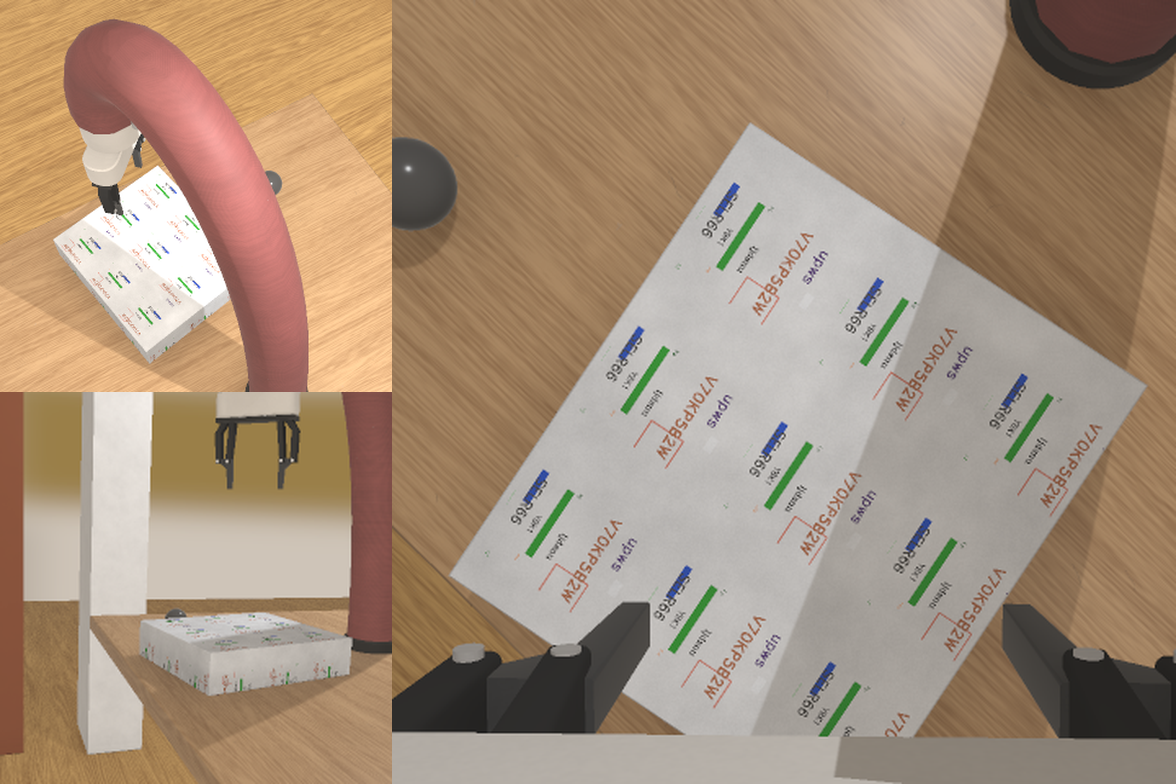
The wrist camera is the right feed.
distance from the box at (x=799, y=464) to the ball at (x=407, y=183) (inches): 8
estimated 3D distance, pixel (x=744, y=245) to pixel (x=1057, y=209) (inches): 6
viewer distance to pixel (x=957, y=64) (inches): 17
